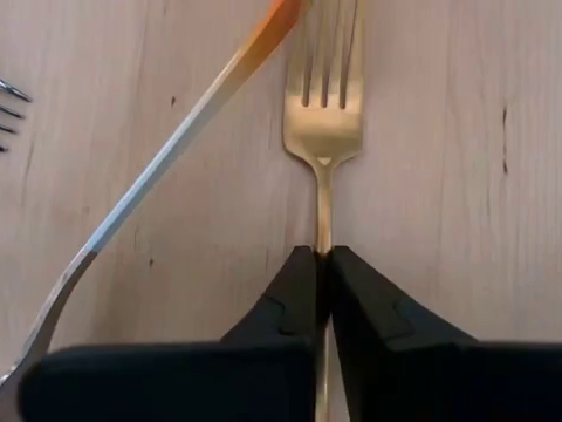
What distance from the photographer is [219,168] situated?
103 millimetres

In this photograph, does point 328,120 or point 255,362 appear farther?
point 328,120

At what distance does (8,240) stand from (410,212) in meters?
0.11

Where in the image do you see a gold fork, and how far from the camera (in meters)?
(322, 117), 0.104 meters

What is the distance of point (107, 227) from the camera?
0.10 m

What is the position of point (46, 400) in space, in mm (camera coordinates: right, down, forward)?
(-22, 18, 36)

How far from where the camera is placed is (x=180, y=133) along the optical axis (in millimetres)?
103

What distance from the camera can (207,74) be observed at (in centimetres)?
10.5

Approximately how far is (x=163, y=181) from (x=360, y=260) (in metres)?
0.06

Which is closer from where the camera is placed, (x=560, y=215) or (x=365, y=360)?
(x=365, y=360)

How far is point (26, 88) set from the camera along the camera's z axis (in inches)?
3.97

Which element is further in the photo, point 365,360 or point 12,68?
point 12,68

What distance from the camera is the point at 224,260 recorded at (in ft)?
0.34

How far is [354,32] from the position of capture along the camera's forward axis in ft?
0.35

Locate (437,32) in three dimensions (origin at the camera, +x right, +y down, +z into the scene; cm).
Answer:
(4.6, -5.3, 11.1)

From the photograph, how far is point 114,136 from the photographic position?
0.334 ft

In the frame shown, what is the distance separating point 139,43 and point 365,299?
89mm

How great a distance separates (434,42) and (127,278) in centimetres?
10.9
